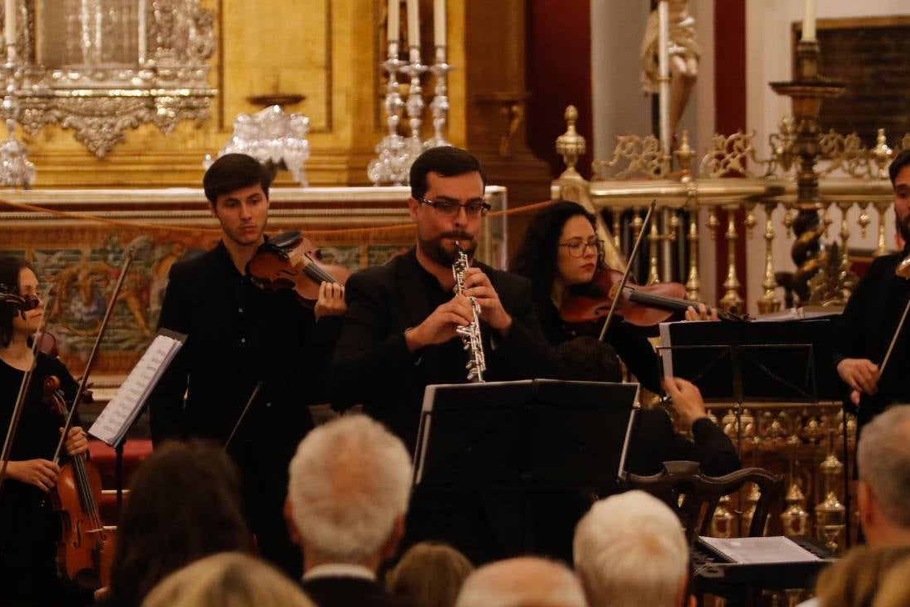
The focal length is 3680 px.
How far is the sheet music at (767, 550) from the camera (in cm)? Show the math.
Opposite edges: (697, 540), (822, 558)
Physical size ~ 36.1 cm
Apparent size = sqrt((822 - 697)**2 + (558 - 540)**2) = 126 px
Distance = focal length * physical size / apparent size = 3680 * 36.1 / 126 = 1054.3 cm
